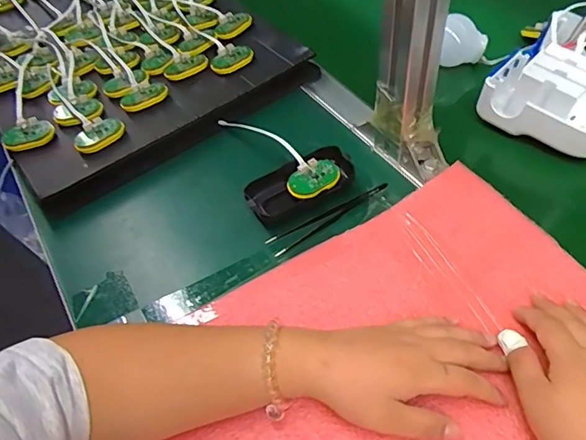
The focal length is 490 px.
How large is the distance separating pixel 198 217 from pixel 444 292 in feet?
0.801

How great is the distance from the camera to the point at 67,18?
696 millimetres

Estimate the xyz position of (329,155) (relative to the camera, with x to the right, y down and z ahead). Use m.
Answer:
(0.038, -0.067, 0.511)

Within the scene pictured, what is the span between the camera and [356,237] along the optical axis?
457 mm

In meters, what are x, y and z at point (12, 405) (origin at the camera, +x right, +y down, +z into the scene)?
(-0.162, 0.107, 0.283)

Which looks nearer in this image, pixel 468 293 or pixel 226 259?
pixel 468 293

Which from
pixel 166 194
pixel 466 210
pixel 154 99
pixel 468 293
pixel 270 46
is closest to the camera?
pixel 468 293

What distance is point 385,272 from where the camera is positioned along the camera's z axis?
0.430 m

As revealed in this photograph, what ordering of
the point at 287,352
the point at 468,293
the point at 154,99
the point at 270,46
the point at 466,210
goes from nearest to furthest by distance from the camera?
the point at 287,352, the point at 468,293, the point at 466,210, the point at 154,99, the point at 270,46

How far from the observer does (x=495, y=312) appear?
39.7 centimetres

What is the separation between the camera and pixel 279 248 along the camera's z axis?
0.467m

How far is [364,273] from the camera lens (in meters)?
0.429

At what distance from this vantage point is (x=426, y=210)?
0.464 m

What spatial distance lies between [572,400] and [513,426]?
0.053 meters

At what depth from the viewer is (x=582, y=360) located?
32.4 cm

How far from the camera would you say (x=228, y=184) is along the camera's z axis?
0.504m

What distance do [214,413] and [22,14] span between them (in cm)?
71.4

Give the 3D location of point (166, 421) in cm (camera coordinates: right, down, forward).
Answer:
(-8.5, 13.5, 33.0)

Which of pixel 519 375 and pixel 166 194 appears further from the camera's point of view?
pixel 166 194

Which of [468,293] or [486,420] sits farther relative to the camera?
[468,293]

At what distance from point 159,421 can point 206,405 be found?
33 mm

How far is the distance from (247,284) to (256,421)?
0.119 m

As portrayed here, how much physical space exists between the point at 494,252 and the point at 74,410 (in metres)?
0.352
